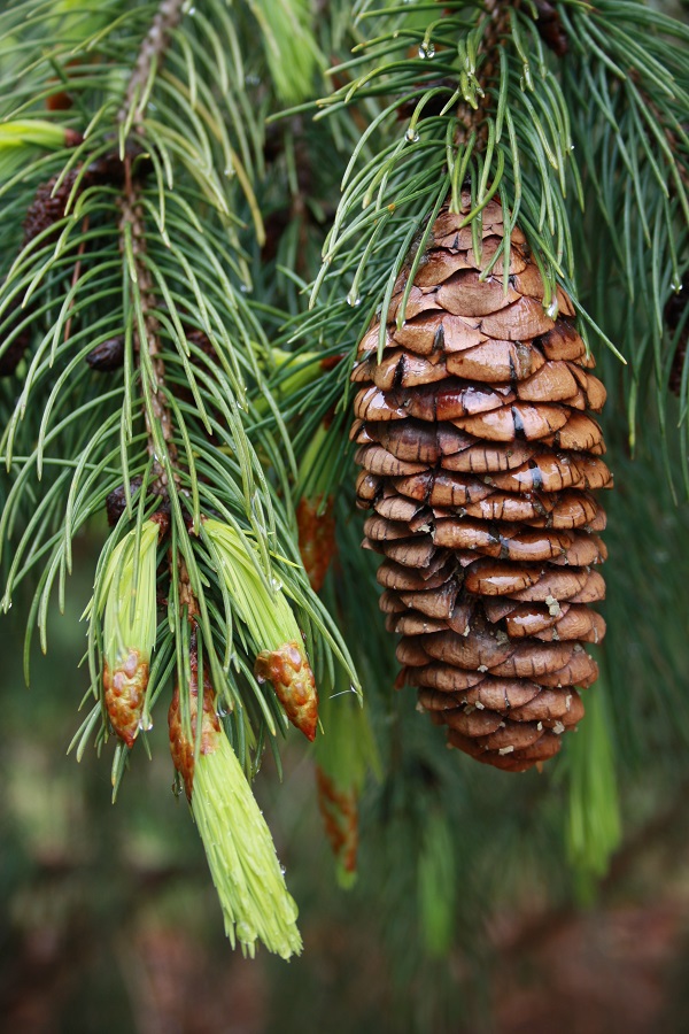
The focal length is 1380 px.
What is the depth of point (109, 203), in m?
0.292
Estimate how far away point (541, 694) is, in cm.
26.1
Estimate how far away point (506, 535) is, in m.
0.250
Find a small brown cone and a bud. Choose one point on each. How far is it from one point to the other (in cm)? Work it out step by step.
Small brown cone: at (485, 498), depth ~ 24.7 cm
Bud: at (232, 830), depth ~ 23.5 cm
Difference in the image plane ~ 7.2 cm
Depth difference = 24.7 - 23.5 = 1.2 cm
Total distance = sqrt(difference in the image plane**2 + depth difference**2) = sqrt(7.2**2 + 1.2**2) = 7.3 cm
